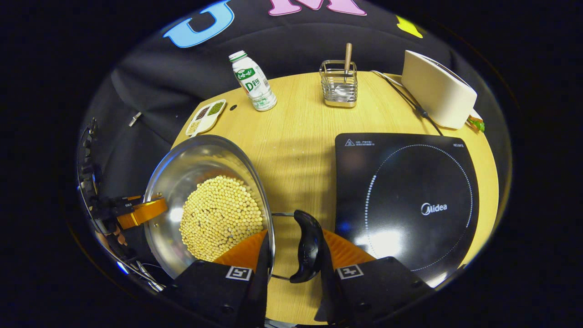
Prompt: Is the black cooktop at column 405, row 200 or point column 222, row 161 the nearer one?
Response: black cooktop at column 405, row 200

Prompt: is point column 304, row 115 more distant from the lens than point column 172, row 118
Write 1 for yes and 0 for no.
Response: 0

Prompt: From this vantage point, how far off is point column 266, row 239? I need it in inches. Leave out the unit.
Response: 4.6

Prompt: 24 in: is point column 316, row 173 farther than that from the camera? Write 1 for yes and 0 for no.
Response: 0

